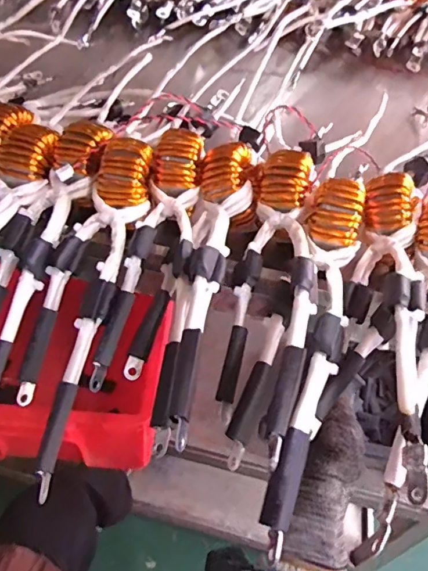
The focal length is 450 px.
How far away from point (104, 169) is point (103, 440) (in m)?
0.362

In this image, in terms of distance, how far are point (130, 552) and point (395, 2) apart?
1.261 m

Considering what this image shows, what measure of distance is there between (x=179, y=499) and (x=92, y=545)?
17.43 inches

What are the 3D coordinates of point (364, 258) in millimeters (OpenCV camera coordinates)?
(129, -23, 389)

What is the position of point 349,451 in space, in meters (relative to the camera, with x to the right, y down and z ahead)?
(0.097, 0.119, 0.327)

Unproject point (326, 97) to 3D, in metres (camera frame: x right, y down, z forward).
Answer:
(0.176, -0.295, 0.714)

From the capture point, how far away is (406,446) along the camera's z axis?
266 mm

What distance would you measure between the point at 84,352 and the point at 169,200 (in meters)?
0.154

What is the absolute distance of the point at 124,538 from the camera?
109.7 centimetres

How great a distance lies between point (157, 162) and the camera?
1.333ft

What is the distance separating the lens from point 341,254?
379 mm

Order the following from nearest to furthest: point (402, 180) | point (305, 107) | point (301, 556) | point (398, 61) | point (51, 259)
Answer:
point (301, 556)
point (51, 259)
point (402, 180)
point (305, 107)
point (398, 61)

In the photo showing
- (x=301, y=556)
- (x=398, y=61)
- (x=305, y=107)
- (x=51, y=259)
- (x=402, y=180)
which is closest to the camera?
(x=301, y=556)

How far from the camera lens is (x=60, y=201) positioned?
0.391 metres

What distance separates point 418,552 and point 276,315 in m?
1.077

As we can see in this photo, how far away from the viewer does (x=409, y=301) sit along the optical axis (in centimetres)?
32.0

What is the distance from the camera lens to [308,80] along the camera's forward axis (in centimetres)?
72.1

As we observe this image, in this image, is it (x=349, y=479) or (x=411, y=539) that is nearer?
(x=349, y=479)

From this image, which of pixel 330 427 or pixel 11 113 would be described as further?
pixel 11 113

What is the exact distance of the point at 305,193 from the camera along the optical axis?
400 millimetres

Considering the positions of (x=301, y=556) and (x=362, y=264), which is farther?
(x=362, y=264)

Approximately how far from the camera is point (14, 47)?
0.681 m

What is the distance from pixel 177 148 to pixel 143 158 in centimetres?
3.7
